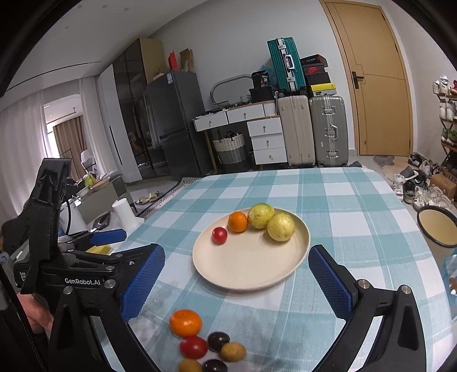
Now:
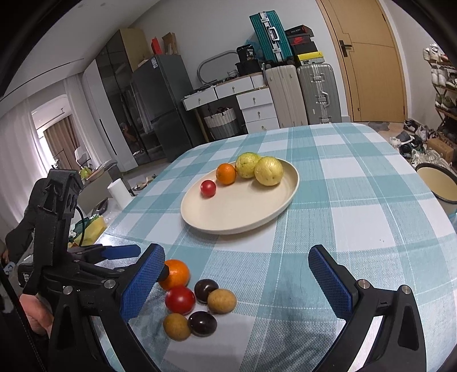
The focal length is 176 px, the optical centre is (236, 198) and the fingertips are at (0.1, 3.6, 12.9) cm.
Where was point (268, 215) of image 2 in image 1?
[278, 277]
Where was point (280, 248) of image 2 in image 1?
[287, 307]
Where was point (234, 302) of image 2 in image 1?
[244, 353]
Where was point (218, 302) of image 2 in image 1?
[231, 354]
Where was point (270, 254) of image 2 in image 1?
[278, 312]
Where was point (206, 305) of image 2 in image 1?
[217, 352]
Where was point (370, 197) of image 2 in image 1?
[373, 259]
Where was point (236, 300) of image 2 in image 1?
[245, 350]
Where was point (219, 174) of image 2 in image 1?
[232, 222]
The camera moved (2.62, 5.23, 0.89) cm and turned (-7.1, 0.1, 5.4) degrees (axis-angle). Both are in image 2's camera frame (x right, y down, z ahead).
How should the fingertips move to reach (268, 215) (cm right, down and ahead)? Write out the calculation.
In image 1: (278, 277)
Lens distortion: too large to triangulate
Depth by eye ≈ 21.3 cm
Right of the camera = (x − centre x) × depth ÷ focal length = (268 − 236) × 21.3 ÷ 176 = 3.9 cm
Down from the camera = (y − centre y) × depth ÷ focal length = (215 − 198) × 21.3 ÷ 176 = 2.1 cm
Offset = (right, down, depth) − fingertips = (3.9, 2.1, 21.3) − (0.1, 3.6, 12.9) = (3.8, -1.5, 8.4) cm
Would the fingertips close on that exact spot? no
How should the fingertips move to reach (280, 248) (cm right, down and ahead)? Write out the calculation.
In image 1: (287, 307)
Lens distortion: too large to triangulate
Depth by eye ≈ 20.1 cm
Right of the camera ≈ 5.3 cm
Down from the camera ≈ 6.1 cm
Offset = (right, down, depth) − fingertips = (5.3, 6.1, 20.1) − (0.1, 3.6, 12.9) = (5.2, 2.5, 7.2) cm
Would the fingertips close on that exact spot? no
